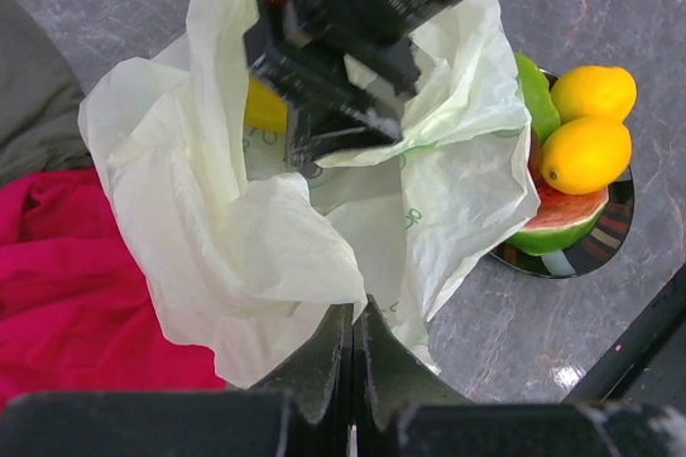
Exceeds 4.3 cm in width: the yellow fruit seen at <584, 157>? Return JSON.

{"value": true}

What's the as-the-crow-flies distance from the yellow fruit seen at <584, 157> to the red cloth seen at <51, 311> (cm)? Return JSON.

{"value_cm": 40.7}

Checking: how far is the plastic bag seen at <246, 248> from my camera right now (cm)? Return JSON.

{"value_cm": 17.7}

The plate seen at <595, 249> and the red cloth seen at <51, 311>: which of them is farther from the lens? Return JSON.

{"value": "plate"}

